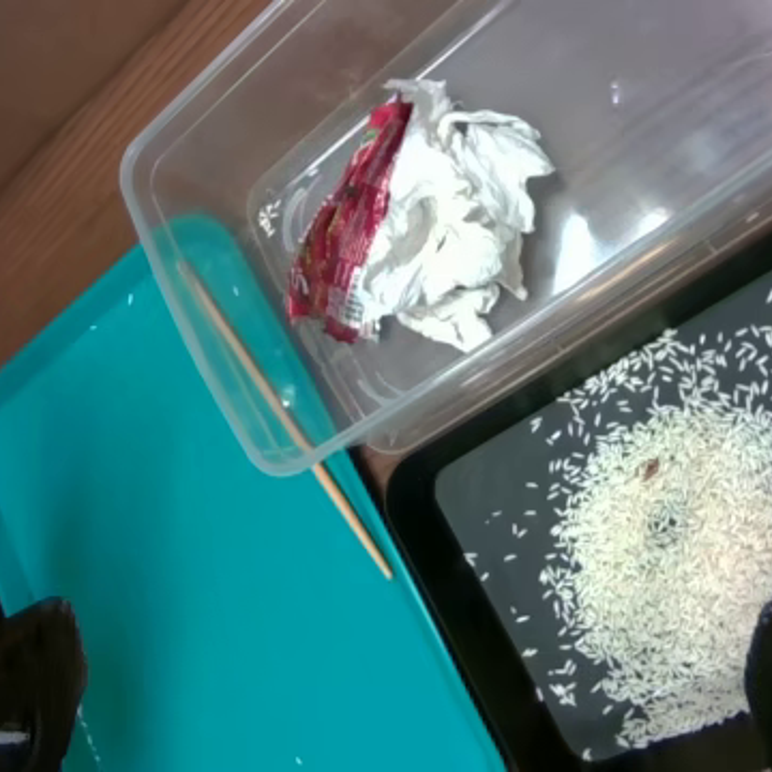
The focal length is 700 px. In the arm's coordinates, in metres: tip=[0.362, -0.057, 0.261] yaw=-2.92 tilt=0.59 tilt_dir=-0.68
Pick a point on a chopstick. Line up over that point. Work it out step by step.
Chopstick: at (187, 275)
Spot straight below the gripper: (622, 466)
Gap right in the picture ≈ -0.190 m
Gap up in the picture ≈ 0.092 m
Picture right, in the arm's axes = (cos(yaw), sin(yaw)) = (cos(-2.92), sin(-2.92)) = (-0.976, -0.220)
Picture up, in the arm's axes = (-sin(yaw), cos(yaw)) = (0.220, -0.976)
Move = gap right * picture right + gap up * picture up = -0.190 * (-0.976, -0.220) + 0.092 * (0.220, -0.976) = (0.206, -0.048) m
Goal = tip + move = (0.362, -0.057) + (0.206, -0.048) = (0.568, -0.105) m
Distance to move = sqrt(0.206^2 + (-0.048)^2) = 0.212 m
Lined up to begin with (within 0.02 m)? 0.212 >= 0.02, so no
